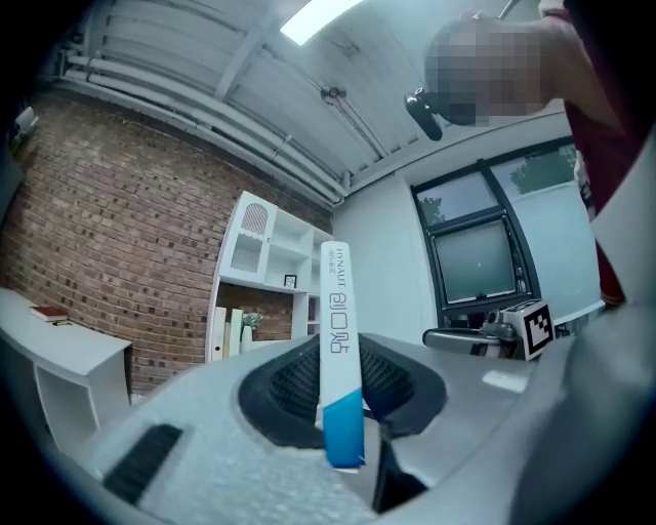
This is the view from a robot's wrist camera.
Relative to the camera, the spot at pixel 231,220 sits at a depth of 1.0 metres.
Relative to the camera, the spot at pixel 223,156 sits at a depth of 1.2 metres.
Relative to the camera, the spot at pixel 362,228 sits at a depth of 1.8 metres.
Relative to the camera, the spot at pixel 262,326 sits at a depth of 1.2 metres.
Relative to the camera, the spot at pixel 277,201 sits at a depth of 1.6 metres.
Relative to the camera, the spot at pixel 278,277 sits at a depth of 1.4 metres.
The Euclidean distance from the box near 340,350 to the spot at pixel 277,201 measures 1.8 metres.
